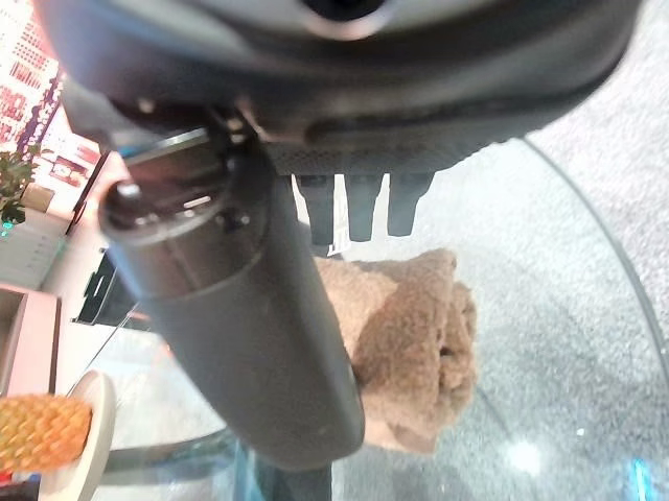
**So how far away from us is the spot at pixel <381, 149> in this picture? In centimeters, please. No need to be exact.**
Somewhere near 7 centimeters.

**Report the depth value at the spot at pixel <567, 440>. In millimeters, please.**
Around 387 millimeters.

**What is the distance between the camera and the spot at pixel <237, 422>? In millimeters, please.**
84 millimeters from the camera.

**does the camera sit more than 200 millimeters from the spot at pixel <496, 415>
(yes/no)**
yes

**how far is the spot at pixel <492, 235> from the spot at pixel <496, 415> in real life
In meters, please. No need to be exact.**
Roughly 0.28 meters in a straight line.

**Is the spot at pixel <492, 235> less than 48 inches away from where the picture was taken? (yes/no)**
yes

